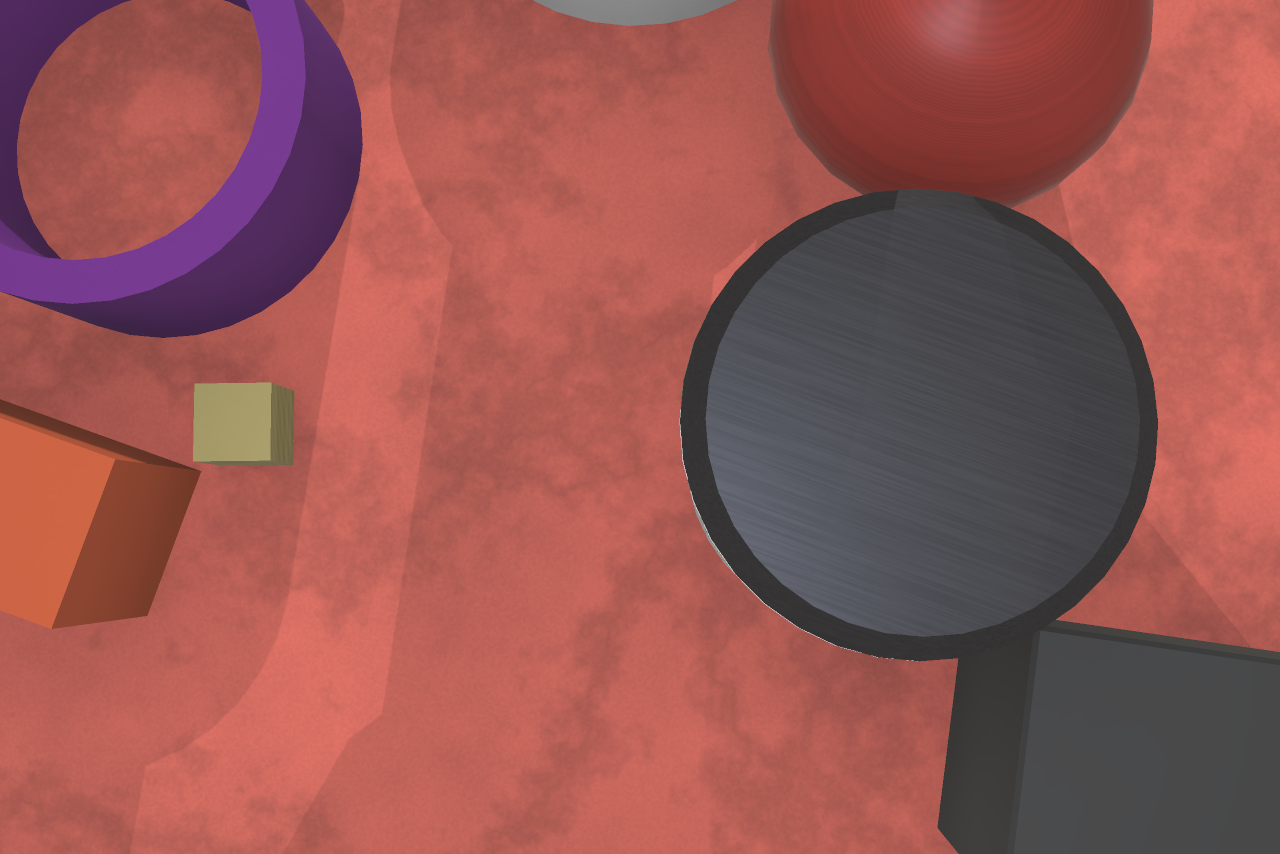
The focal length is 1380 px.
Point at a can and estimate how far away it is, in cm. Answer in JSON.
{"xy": [918, 425], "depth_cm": 21.1}
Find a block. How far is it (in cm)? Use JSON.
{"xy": [243, 424], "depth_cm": 31.0}
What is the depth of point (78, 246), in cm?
33.4
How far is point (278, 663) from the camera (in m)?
0.323
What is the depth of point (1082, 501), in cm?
20.9
